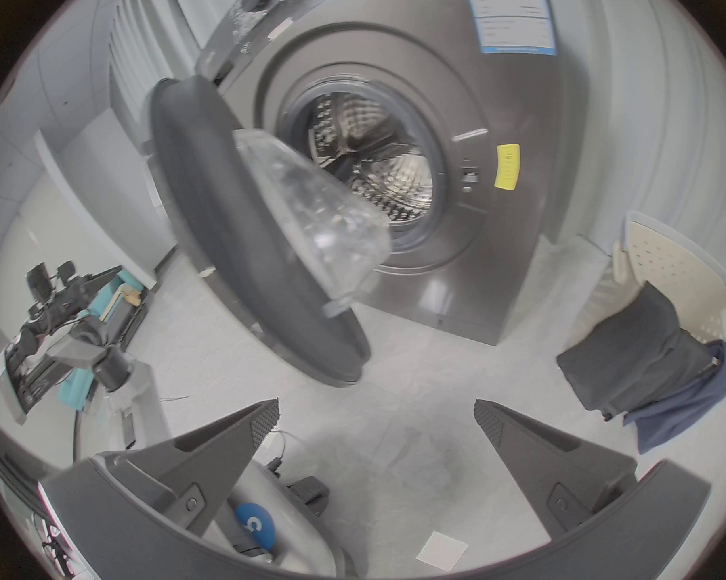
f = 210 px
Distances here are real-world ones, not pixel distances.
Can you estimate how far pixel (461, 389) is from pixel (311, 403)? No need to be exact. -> 17 in
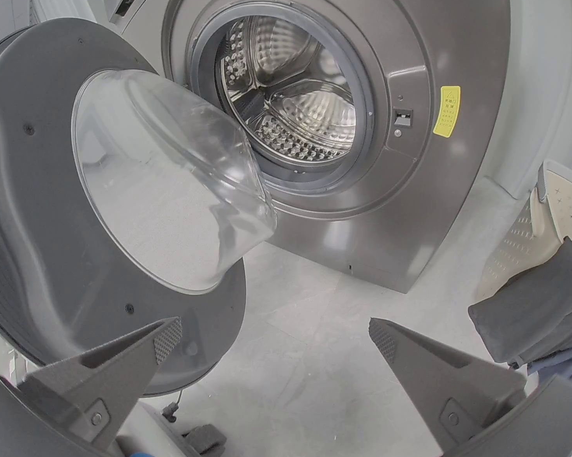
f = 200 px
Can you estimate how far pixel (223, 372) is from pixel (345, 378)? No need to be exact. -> 13 in
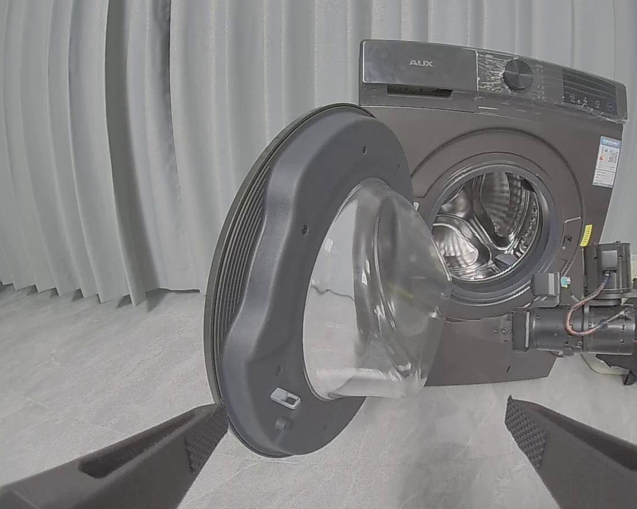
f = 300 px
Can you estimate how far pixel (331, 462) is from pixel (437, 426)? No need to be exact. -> 11 in
